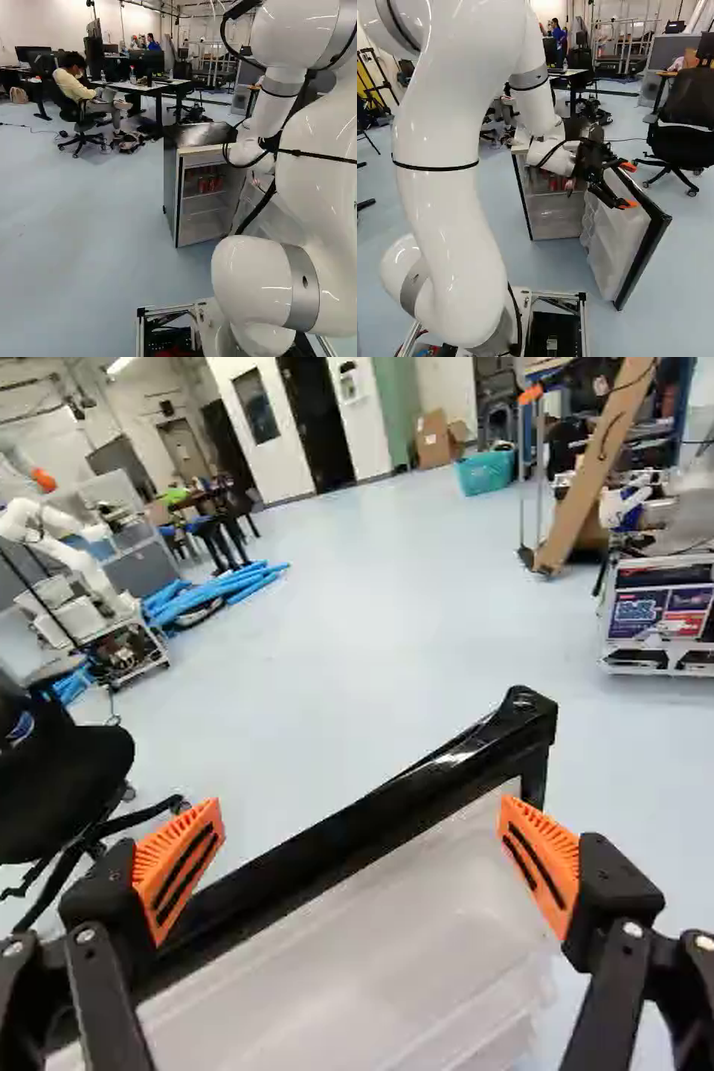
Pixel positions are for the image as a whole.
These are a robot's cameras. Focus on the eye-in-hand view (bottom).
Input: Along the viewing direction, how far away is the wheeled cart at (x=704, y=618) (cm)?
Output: 106 centimeters from the camera.
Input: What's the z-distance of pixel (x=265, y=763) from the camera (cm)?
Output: Maybe 151 centimeters.
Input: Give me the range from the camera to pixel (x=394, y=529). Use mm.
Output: It's about 3704 millimeters away.
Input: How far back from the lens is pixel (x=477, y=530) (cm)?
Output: Around 301 centimeters.
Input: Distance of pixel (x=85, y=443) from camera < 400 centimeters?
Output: no
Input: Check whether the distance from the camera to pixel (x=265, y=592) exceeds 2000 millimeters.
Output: yes
